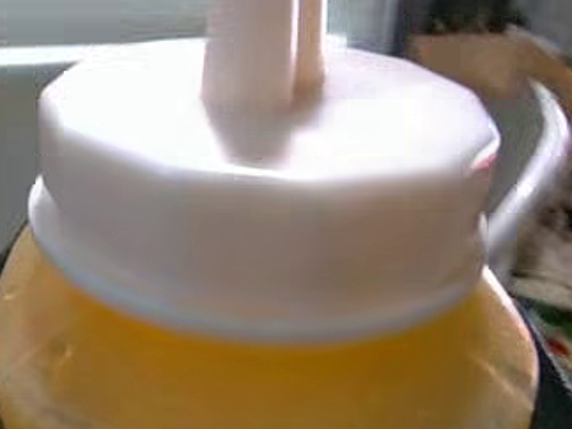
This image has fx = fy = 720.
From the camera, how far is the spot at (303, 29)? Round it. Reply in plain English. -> The depth of the spot at (303, 29) is 6 cm.
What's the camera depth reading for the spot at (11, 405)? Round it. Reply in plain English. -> The spot at (11, 405) appears at a camera distance of 6 cm.
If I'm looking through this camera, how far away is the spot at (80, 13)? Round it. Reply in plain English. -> From where the picture was taken, the spot at (80, 13) is about 35 cm away.
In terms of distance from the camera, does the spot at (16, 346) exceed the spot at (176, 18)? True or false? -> False
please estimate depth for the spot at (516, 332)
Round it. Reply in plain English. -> From the viewpoint of this photo, the spot at (516, 332) is 7 cm away.
